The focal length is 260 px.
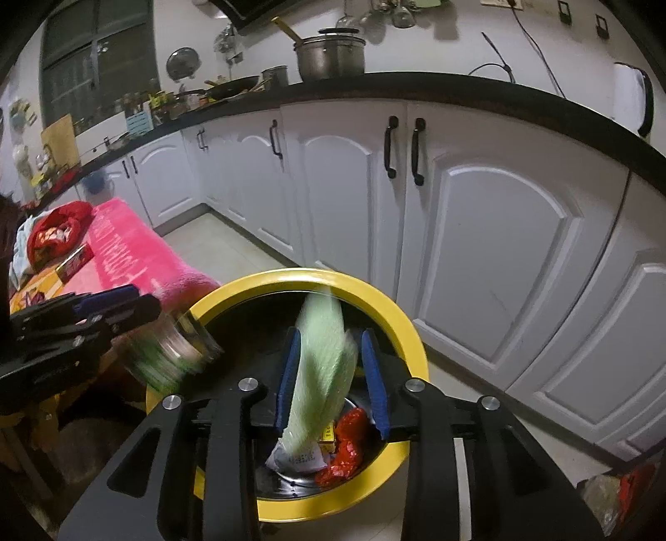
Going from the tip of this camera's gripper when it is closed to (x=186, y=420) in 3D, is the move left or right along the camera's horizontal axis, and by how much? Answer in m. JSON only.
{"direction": "left", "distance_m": 0.046}

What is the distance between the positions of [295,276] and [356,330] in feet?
0.32

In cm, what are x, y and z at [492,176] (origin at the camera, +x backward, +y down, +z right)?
(-32.3, -15.3, 25.4)

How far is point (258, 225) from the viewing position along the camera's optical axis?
1101 millimetres

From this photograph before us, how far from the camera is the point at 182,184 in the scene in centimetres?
148.9

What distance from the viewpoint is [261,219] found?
3.440ft

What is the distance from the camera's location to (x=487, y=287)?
0.43 metres

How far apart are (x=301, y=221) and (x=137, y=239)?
0.54 metres

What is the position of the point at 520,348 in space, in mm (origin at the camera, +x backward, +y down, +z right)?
(-419, 161, 404)

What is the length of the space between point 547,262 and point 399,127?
0.35 meters

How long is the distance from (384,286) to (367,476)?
567 mm

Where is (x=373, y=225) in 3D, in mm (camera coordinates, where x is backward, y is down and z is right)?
(-590, -113, 99)

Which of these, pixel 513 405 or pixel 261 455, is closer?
pixel 261 455

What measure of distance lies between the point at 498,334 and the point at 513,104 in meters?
0.45

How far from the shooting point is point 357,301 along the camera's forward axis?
27.5cm

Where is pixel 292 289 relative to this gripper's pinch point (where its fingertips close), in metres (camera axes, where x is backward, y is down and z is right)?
(-0.180, -0.017, -0.048)

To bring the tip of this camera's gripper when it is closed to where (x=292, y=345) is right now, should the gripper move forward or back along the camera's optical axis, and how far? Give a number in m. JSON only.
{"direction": "back", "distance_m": 0.025}

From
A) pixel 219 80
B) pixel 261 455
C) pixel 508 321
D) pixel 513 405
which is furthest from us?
pixel 219 80

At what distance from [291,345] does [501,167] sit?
1.290ft

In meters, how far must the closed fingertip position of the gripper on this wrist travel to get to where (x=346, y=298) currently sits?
0.16

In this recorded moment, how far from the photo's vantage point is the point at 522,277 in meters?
0.36

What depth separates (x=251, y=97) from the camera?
62.5cm

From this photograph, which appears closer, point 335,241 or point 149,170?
point 335,241

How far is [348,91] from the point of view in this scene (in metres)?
0.41

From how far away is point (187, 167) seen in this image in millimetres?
1447

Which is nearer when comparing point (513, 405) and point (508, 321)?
point (508, 321)

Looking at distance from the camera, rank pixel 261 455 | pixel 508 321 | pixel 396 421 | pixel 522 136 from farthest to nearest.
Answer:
pixel 508 321
pixel 261 455
pixel 522 136
pixel 396 421
